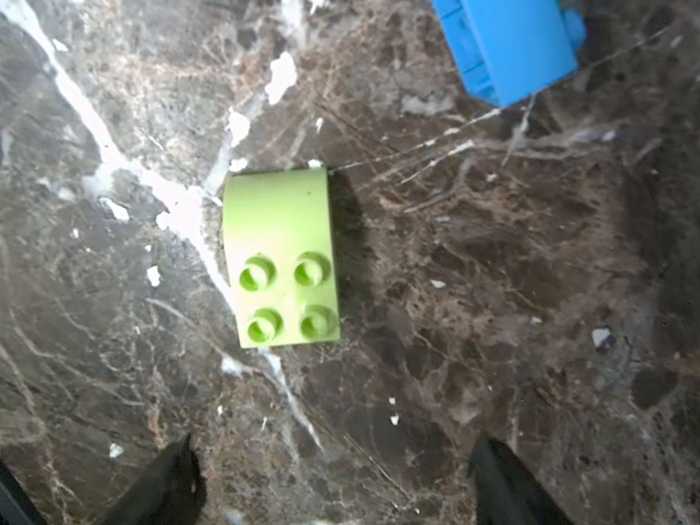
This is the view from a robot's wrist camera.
To be level with the pale green brick, the gripper must still advance 0.051 meters.
The up/down move of the end effector in its own frame that lines it up with the pale green brick is 0.010 meters up.
The arm's lateral step to align the jaws with the pale green brick is 0.015 meters left.
